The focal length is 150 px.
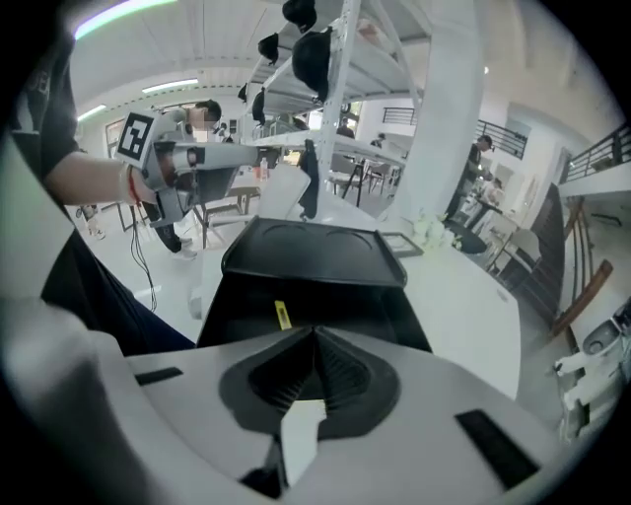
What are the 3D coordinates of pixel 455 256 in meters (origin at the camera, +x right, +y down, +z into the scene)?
(0.519, 0.013, 0.445)

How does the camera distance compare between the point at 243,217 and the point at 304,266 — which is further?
the point at 243,217

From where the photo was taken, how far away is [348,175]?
4.877 ft

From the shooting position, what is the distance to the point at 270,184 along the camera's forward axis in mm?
696

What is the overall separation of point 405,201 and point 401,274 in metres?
0.627

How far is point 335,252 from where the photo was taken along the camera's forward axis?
0.224 m

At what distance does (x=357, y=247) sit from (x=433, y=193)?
1.900 feet

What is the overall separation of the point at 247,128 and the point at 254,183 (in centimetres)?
370.7

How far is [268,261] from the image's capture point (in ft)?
0.616

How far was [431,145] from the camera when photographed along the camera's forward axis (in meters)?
0.463

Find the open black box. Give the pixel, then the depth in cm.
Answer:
[307,261], 19.8 cm

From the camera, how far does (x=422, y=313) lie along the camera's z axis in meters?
0.240

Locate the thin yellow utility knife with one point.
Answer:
(283, 315)

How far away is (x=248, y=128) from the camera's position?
10.580ft

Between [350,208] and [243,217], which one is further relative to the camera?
[350,208]

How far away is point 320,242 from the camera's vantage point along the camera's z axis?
24.2cm

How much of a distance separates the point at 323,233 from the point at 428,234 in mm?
402

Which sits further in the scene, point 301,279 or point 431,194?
point 431,194

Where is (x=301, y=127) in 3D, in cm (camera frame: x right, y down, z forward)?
(-14.0, -106.6, 103.8)
